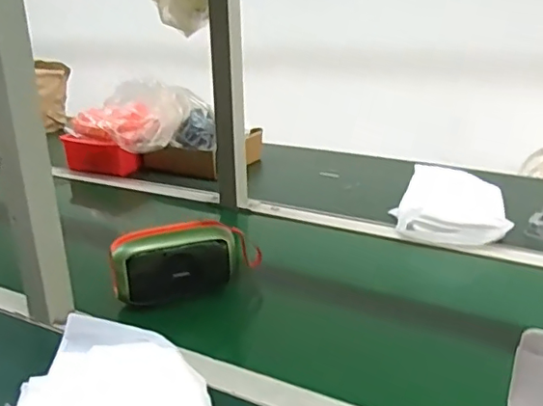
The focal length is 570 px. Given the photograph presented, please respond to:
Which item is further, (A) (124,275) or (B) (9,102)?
(A) (124,275)

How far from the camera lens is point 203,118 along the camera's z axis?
4.327 ft

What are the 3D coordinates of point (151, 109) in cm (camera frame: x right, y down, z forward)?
(-27.9, -21.8, 133.8)

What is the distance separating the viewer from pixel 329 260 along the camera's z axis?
106.3cm

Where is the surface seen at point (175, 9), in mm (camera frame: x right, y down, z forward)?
(-168, -338, 1001)

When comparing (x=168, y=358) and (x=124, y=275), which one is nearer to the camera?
(x=168, y=358)

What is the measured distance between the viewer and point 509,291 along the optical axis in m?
0.939

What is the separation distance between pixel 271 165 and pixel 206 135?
188 mm

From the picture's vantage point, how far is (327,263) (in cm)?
106.5

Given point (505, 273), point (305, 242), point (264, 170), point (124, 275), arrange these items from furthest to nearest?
1. point (264, 170)
2. point (305, 242)
3. point (505, 273)
4. point (124, 275)

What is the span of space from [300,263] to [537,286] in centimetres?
40.2

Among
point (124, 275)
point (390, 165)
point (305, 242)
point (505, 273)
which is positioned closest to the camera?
point (124, 275)

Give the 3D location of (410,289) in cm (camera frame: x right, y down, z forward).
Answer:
(24.4, 15.2, 101.0)

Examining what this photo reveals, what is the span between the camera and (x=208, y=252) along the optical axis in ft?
2.442

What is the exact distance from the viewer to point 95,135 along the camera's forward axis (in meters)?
1.306

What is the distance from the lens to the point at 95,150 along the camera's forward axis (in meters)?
1.315

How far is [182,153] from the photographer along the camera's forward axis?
1359 mm

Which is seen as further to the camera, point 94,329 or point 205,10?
point 205,10

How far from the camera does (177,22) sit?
3.288ft

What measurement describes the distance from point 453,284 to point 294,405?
1.630ft

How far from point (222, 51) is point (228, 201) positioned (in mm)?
279

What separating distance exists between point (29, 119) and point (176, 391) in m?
0.338

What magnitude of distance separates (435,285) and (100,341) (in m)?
0.606
